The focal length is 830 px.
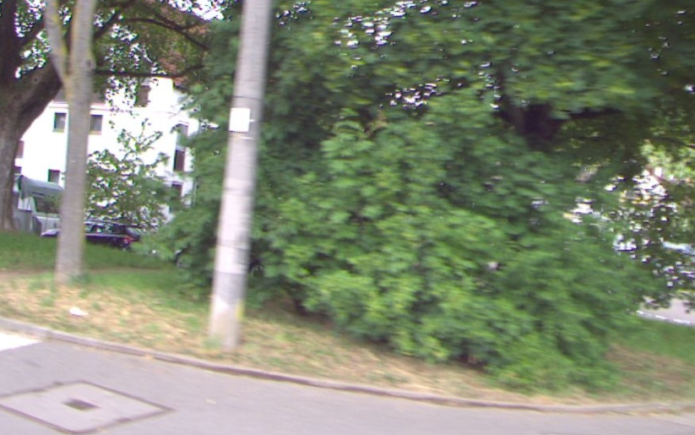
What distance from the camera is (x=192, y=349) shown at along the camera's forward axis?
768 centimetres

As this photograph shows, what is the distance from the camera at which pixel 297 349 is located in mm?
8205

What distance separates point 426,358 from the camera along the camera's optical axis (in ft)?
26.2

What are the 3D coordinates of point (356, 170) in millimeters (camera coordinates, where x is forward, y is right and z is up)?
(8222, 93, 447)

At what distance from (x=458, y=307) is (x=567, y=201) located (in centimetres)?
173

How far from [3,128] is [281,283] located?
43.3 ft

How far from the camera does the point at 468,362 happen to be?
9008 millimetres

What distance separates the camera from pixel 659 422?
7.88 metres

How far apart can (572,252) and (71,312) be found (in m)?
5.09

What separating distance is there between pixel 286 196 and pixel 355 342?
71.5 inches

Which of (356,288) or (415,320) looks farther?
(415,320)

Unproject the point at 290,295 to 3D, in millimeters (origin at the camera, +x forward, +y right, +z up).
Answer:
(10987, -740, -986)

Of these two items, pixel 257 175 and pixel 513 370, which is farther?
pixel 257 175

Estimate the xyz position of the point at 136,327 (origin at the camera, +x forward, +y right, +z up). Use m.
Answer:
(8.32, -2.10, -1.05)

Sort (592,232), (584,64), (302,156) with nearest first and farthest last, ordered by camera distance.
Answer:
(584,64) < (592,232) < (302,156)

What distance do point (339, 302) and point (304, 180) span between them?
7.22 feet

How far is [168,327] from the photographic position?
8.26m

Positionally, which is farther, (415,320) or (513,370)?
(415,320)

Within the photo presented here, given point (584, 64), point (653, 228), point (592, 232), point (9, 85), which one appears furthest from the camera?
point (9, 85)

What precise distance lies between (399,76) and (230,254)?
2438 millimetres

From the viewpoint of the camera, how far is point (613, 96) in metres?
7.34

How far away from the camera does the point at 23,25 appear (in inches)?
934

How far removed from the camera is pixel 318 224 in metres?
8.98
